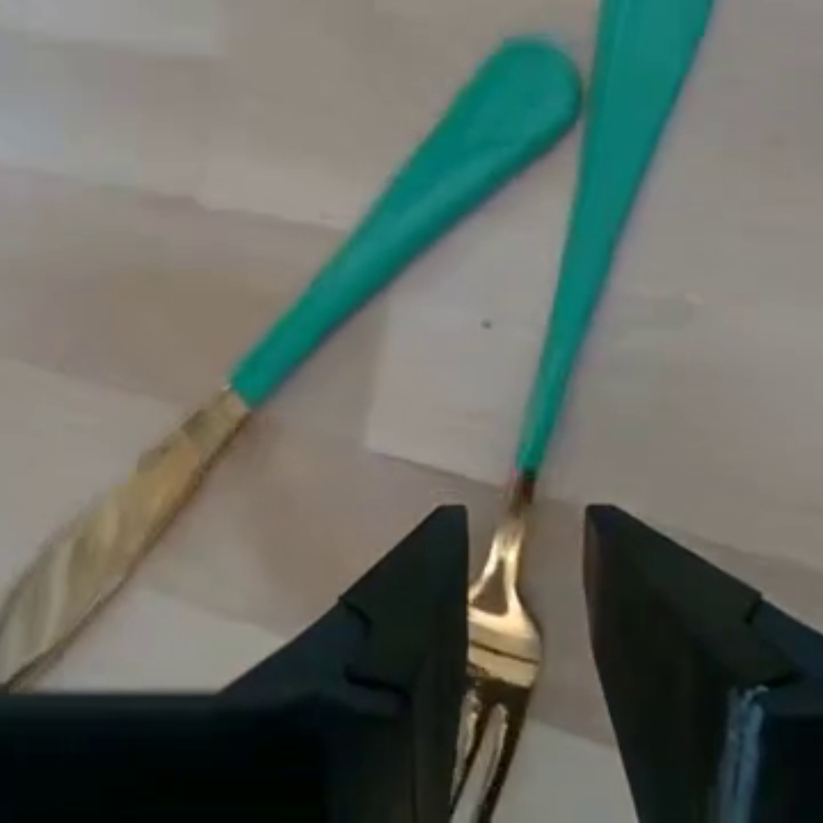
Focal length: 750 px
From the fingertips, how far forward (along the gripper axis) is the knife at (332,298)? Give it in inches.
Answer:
Roughly 2.8 inches
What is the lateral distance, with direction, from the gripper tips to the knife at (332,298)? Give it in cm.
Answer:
4.1 centimeters left
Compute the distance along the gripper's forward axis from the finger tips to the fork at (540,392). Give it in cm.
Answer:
Roughly 5.3 centimeters
